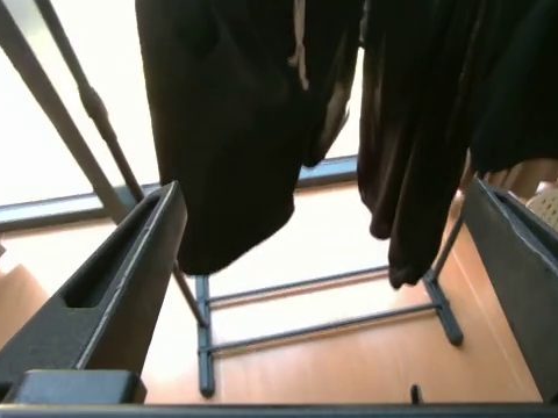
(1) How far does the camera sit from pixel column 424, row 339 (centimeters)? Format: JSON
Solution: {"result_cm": 113.7}
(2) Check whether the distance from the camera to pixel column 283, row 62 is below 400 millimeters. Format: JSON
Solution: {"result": false}
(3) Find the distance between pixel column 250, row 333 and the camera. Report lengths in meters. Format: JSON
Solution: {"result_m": 1.205}
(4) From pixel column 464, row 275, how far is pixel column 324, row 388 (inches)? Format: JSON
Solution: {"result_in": 24.0}
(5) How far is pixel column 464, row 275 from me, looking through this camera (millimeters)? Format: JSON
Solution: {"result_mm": 1262}
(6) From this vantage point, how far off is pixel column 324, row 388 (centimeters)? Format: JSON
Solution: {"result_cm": 108.0}
